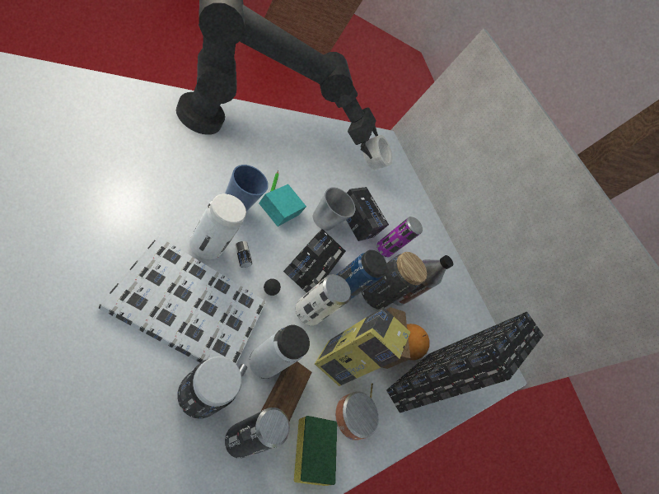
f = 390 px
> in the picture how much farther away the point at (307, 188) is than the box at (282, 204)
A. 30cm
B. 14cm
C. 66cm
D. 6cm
B. 14cm
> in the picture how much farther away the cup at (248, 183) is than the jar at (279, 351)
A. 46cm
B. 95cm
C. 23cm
C. 23cm
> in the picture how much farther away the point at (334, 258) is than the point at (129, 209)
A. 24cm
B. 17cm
B. 17cm
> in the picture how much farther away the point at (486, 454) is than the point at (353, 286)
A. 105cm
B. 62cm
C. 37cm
A. 105cm
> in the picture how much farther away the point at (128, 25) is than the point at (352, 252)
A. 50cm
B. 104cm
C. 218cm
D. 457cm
B. 104cm
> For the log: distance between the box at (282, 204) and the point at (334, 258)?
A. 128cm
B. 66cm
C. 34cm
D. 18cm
D. 18cm
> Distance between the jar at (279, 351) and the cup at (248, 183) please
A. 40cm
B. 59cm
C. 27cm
A. 40cm
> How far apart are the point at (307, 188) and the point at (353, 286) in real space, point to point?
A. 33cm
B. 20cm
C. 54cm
A. 33cm
